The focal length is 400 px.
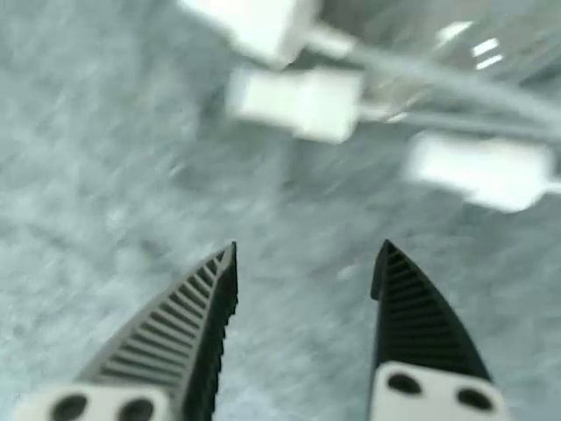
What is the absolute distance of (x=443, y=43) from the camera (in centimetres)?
12.7

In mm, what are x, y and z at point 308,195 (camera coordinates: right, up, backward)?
(13, 5, -146)

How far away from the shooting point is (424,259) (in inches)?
6.08

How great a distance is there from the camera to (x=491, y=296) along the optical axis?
160mm

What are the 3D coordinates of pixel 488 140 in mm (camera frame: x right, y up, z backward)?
(73, 23, -136)

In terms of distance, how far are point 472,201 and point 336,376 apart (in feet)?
0.311

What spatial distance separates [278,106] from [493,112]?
0.239ft

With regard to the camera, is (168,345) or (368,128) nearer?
(168,345)

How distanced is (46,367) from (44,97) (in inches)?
4.78

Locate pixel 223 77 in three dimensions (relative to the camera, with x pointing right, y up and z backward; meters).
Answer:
(-0.017, 0.044, -0.134)

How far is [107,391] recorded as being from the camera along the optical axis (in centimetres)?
7.2

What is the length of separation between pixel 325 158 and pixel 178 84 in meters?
0.057

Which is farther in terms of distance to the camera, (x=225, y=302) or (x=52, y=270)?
(x=52, y=270)

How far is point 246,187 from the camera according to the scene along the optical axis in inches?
5.75

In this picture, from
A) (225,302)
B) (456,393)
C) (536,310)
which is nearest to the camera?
(456,393)

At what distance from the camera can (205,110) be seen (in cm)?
13.7

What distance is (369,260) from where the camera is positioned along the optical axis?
0.155 metres

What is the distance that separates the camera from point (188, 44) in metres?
0.133

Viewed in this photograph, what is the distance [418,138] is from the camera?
5.38 inches

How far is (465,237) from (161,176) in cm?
11.6

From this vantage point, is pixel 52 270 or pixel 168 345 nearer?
pixel 168 345

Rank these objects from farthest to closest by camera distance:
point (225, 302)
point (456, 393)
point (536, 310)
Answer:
point (536, 310)
point (225, 302)
point (456, 393)

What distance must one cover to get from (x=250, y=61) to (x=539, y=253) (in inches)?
5.07
